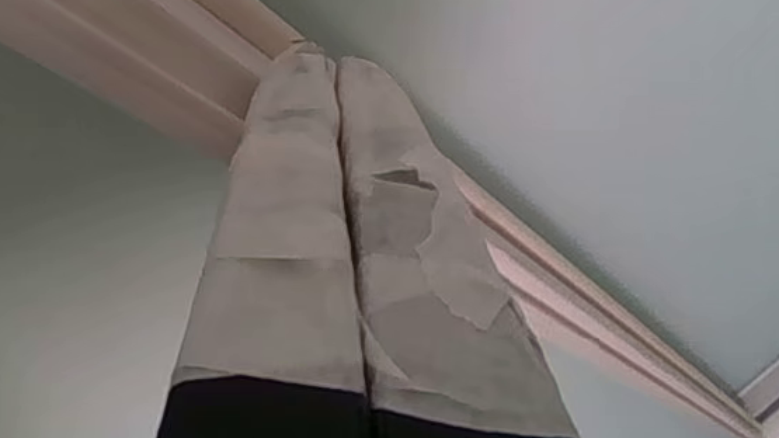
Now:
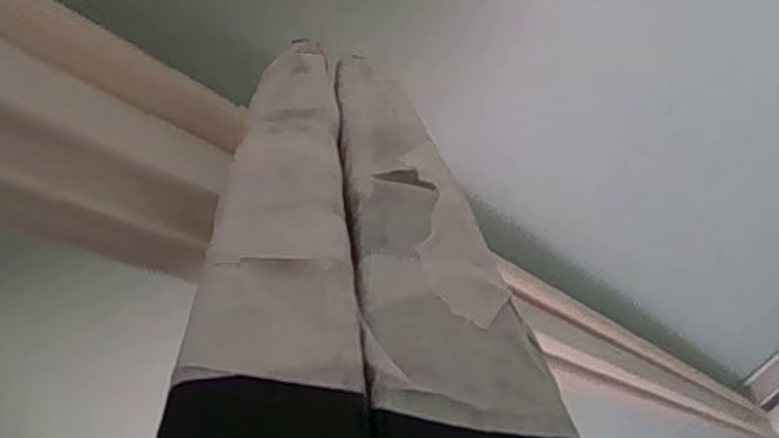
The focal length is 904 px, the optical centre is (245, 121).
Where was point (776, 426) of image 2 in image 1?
[769, 436]
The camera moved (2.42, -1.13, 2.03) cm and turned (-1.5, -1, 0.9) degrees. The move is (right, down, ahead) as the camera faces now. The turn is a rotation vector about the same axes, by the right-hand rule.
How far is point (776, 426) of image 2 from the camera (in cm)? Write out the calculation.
Match in image 1: (769, 436)
Lens distortion: too large to triangulate
Estimated depth ≈ 74.1 cm
